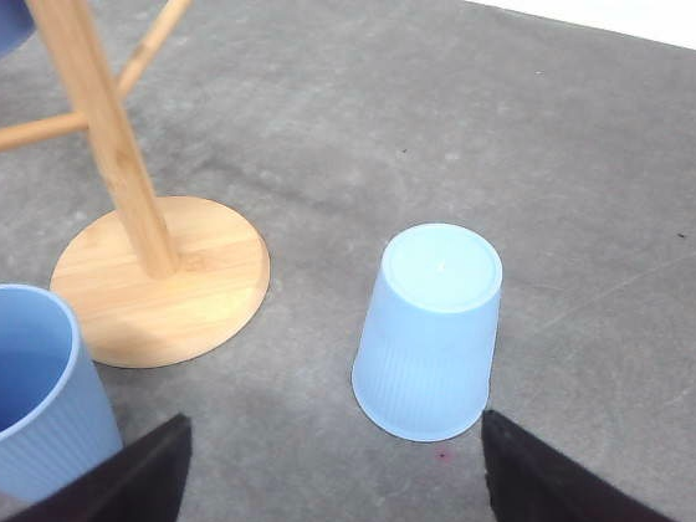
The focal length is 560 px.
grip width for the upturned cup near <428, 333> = 6.9cm.
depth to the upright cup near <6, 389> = 29.9cm.
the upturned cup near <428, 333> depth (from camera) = 26.3cm.
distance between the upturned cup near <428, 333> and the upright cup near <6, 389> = 22.2cm.
